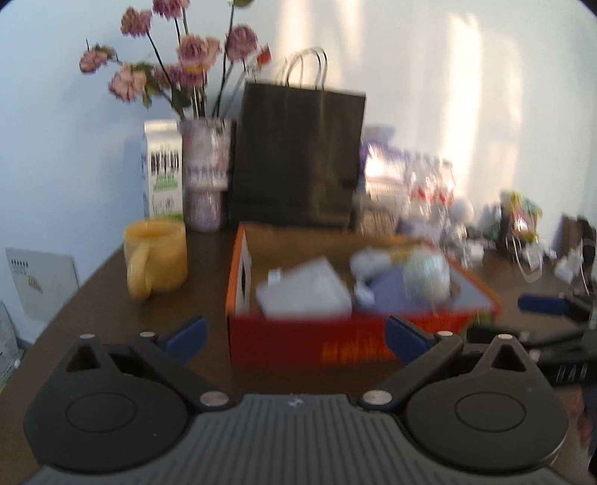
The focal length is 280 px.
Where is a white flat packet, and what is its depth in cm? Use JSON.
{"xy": [303, 293], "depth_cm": 27.7}
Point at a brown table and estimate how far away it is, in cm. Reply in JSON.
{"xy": [179, 309], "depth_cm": 32.9}
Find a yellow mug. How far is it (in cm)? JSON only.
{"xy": [156, 257], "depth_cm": 33.2}
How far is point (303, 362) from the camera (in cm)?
25.9
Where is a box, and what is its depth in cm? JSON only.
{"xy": [335, 343], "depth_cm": 25.0}
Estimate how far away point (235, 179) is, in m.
0.552
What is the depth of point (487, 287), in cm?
47.5
